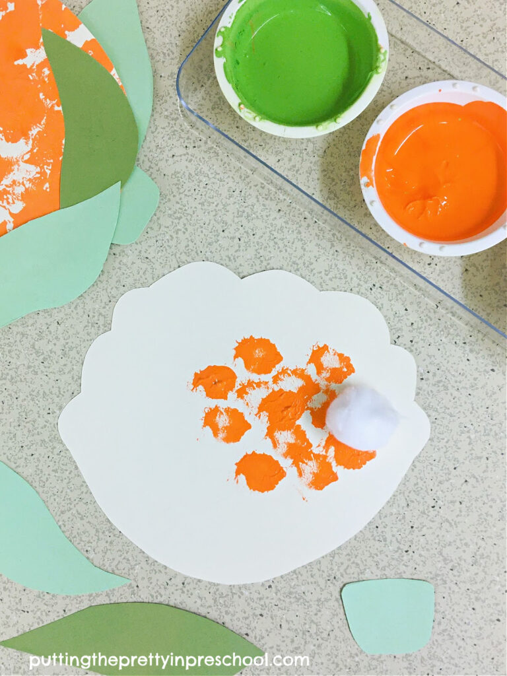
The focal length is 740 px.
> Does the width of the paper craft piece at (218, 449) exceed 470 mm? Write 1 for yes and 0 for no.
0
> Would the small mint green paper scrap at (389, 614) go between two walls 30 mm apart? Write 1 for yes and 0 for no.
0
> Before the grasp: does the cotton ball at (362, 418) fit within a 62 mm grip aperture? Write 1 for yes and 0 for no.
1
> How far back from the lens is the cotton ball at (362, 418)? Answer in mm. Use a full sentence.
The distance from the camera to the cotton ball at (362, 418) is 387 mm.
